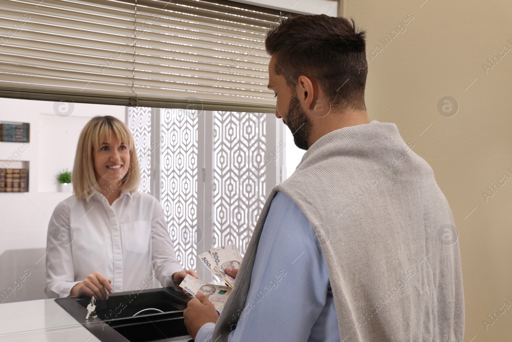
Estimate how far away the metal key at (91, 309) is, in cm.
146.0
